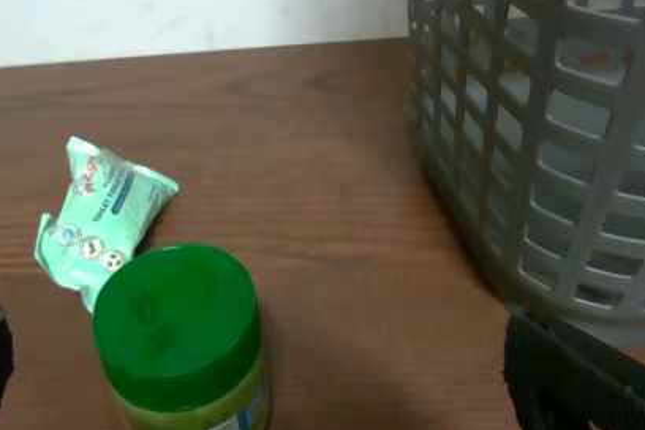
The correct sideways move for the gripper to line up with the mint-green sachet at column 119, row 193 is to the left.
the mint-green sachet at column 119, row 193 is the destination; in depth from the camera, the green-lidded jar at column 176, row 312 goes farther
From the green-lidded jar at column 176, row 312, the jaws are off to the right as seen in the photo.
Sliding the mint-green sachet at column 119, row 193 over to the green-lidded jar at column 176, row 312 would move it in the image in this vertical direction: down.
